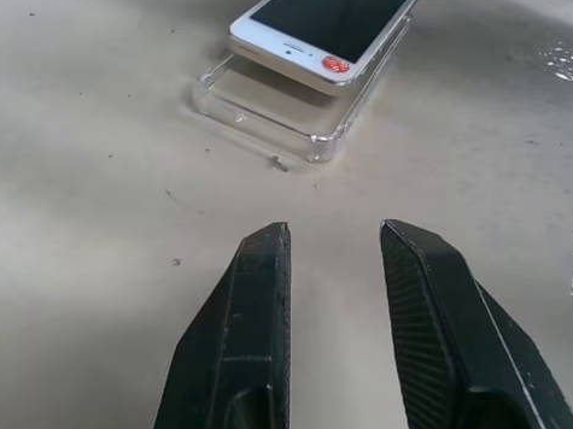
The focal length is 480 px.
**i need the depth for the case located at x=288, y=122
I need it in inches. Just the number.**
7.2

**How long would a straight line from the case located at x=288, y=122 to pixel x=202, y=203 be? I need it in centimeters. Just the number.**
5.3

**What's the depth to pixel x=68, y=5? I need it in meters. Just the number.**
0.206

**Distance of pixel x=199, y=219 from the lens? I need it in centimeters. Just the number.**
14.4

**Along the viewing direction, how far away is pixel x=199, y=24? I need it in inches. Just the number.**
8.5

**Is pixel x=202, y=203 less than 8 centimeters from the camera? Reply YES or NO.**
NO.

